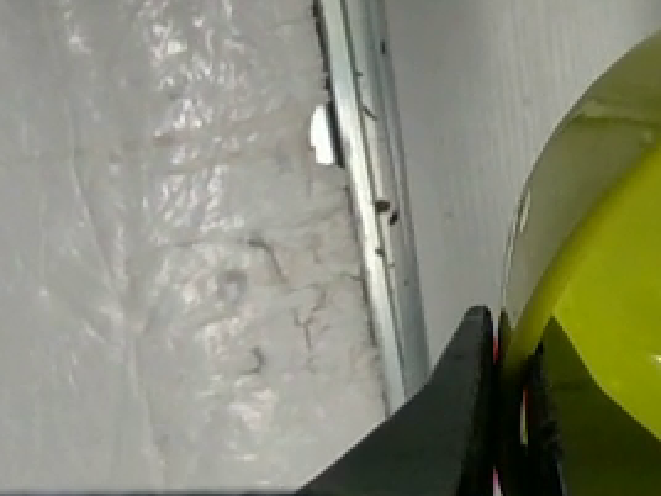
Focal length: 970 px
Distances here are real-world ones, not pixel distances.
dist the spot at pixel (33,442) to the spot at pixel (284,114) - 15.7 cm
measured depth of the spot at pixel (198,329) - 38.3 cm
the spot at pixel (70,430) to the spot at pixel (514,166) dist - 19.6 cm
the spot at pixel (514,166) depth from viewpoint - 37.5 cm
